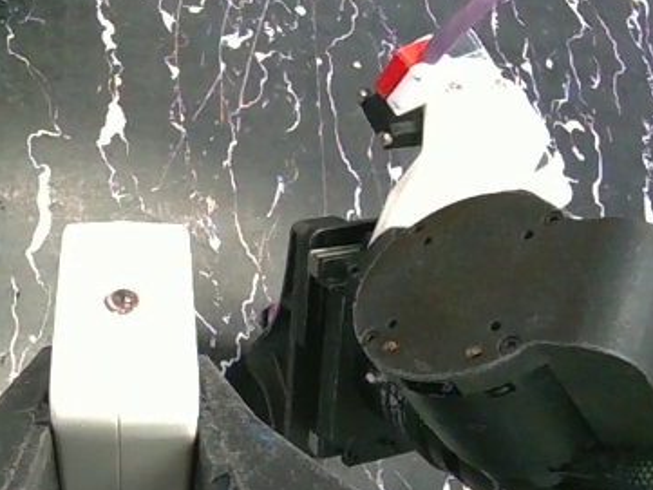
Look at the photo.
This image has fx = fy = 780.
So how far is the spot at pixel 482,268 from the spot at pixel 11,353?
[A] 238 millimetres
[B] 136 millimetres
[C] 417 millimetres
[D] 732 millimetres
[A] 238 millimetres
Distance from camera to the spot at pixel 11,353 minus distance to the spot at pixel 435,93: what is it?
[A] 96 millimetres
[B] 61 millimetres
[B] 61 millimetres
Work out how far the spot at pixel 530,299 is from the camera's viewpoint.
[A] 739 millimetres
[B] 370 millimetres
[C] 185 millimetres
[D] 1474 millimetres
[C] 185 millimetres
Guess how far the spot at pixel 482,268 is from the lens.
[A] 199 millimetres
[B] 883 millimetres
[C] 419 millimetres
[A] 199 millimetres
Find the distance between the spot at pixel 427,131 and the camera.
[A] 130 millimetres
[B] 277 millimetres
[B] 277 millimetres
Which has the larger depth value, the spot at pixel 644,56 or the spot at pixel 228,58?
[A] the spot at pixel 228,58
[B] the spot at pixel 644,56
[B] the spot at pixel 644,56
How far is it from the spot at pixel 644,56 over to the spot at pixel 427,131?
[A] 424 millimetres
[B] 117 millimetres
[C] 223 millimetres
[A] 424 millimetres
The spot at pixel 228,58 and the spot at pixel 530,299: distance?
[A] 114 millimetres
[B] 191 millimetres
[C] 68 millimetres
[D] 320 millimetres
[D] 320 millimetres
